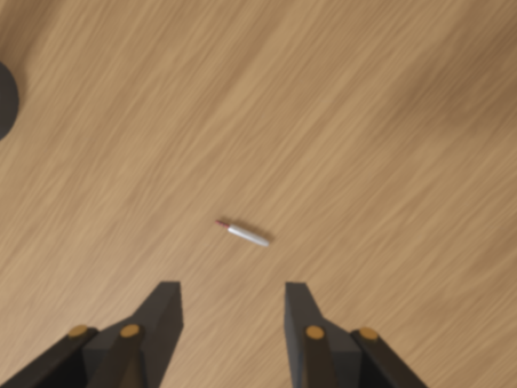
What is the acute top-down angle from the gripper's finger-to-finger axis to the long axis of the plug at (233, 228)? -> 22 degrees.
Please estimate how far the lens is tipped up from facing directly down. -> 9 degrees.
